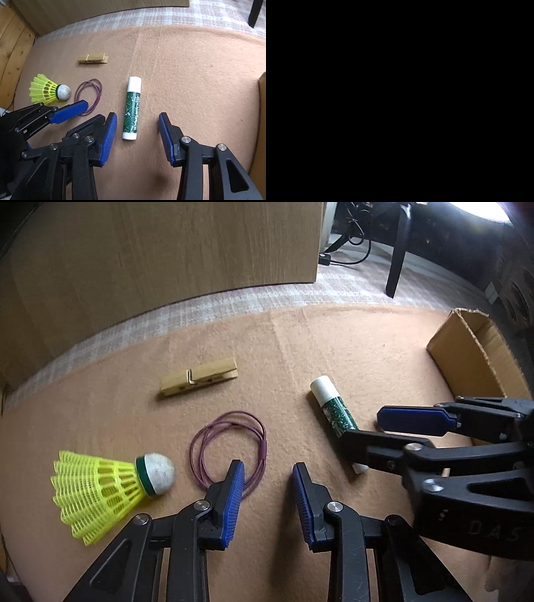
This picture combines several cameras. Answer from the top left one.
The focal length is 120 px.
<question>Estimate the lip balm tube at (x=133, y=108)'s real width, not how big it looks in the image. Reply in plain English.</question>
<answer>Around 1.5 centimetres across.</answer>
<question>what length is the lip balm tube at (x=133, y=108)
Reply in plain English.</question>
<answer>About 7.1 centimetres.</answer>
<question>Between the lip balm tube at (x=133, y=108) and the shuttlecock at (x=49, y=93), how far is it? Reply in plain English.</question>
<answer>About 14.9 centimetres.</answer>
